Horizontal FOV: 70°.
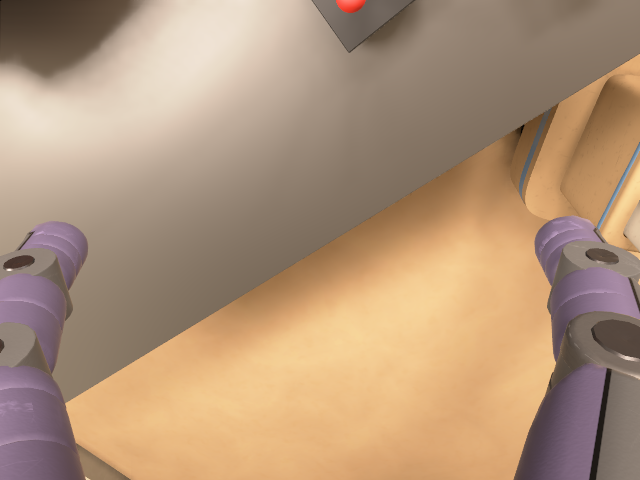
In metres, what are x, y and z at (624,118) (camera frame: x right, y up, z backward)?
(0.677, 0.270, -1.017)

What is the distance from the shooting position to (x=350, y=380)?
207.1 cm

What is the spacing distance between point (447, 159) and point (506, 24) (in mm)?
180

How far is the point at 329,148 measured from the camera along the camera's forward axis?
2.162ft

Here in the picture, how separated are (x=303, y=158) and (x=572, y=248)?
1.893ft

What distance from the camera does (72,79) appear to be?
0.65 metres

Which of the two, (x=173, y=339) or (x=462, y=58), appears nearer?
(x=462, y=58)

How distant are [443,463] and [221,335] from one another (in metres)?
1.31

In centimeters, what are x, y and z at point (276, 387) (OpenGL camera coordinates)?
(-20.5, -69.5, -215.3)

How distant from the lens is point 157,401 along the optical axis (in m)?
2.31

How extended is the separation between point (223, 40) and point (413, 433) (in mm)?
2099

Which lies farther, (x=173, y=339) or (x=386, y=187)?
(x=173, y=339)

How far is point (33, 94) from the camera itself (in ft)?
2.19

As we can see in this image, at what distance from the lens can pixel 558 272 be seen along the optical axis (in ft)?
0.38

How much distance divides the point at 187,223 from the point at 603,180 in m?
0.94

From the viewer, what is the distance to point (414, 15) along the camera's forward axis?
557mm

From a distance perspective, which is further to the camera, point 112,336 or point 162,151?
point 112,336

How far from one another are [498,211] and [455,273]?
0.29 meters

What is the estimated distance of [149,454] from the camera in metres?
2.57

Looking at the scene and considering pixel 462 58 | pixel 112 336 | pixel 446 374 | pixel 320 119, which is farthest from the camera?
pixel 446 374

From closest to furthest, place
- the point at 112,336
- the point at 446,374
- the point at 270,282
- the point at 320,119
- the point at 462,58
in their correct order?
1. the point at 462,58
2. the point at 320,119
3. the point at 112,336
4. the point at 270,282
5. the point at 446,374

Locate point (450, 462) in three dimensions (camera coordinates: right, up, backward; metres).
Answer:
(0.658, -1.122, -2.306)

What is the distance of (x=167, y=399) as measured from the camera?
229.2 centimetres
